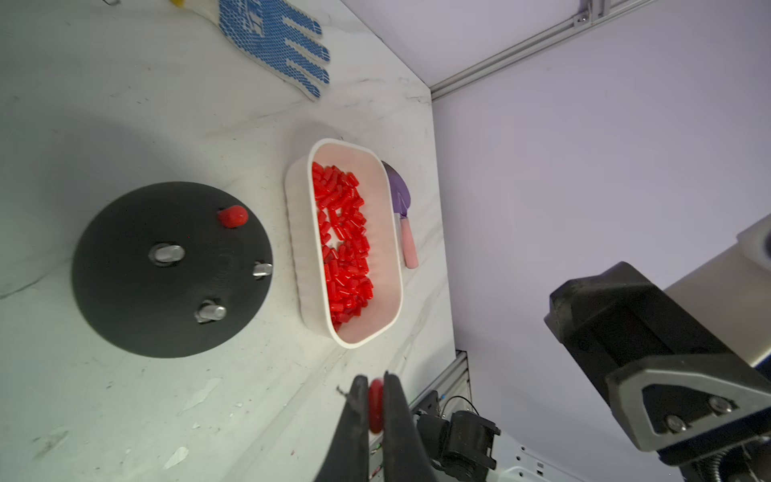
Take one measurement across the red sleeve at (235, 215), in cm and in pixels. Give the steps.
Physical span ≈ 1.8 cm
Edges: (220, 222), (247, 211)
Span in pixels = √((247 - 220)² + (222 - 211)²) = 29 px
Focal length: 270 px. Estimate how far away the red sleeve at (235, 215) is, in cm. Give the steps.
Distance = focal length · physical span / span in pixels = 270 · 1.8 / 29 = 16.8 cm
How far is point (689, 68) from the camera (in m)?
0.513
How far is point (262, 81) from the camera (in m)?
0.342
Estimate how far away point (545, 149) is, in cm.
66.1
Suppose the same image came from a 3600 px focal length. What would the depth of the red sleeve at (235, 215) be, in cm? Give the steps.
Distance = focal length · physical span / span in pixels = 3600 · 1.8 / 29 = 223.4 cm
